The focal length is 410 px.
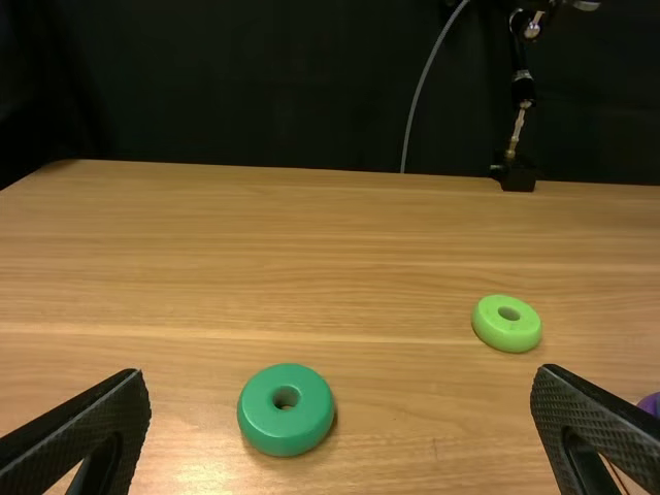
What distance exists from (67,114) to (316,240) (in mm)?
495

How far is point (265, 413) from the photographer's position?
0.753 feet

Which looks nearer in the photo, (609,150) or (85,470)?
(85,470)

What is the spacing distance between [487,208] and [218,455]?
1.419 ft

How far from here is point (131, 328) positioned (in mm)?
309

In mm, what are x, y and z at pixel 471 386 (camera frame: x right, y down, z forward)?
(96, 98, 279)

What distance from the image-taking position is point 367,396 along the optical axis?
0.875ft

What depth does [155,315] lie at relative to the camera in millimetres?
322

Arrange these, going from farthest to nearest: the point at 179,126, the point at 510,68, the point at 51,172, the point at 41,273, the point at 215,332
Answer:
the point at 179,126 → the point at 510,68 → the point at 51,172 → the point at 41,273 → the point at 215,332

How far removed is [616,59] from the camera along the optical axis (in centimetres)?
64.3

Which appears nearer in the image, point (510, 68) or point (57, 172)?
point (57, 172)

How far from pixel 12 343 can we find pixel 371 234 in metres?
0.33

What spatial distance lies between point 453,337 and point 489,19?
51.4 cm

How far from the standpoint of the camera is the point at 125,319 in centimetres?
31.7

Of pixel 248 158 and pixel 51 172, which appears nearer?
pixel 51 172

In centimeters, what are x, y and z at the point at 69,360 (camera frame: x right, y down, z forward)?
(-18.5, 8.1, 27.9)

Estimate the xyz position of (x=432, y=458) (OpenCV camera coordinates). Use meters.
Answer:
(0.057, 0.124, 0.233)

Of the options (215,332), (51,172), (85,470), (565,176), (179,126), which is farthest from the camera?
(565,176)

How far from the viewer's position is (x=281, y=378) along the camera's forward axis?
0.25m

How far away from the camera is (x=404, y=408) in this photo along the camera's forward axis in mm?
260

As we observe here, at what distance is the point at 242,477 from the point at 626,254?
454mm

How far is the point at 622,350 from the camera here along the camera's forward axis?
0.32 metres

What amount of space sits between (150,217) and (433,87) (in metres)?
0.47
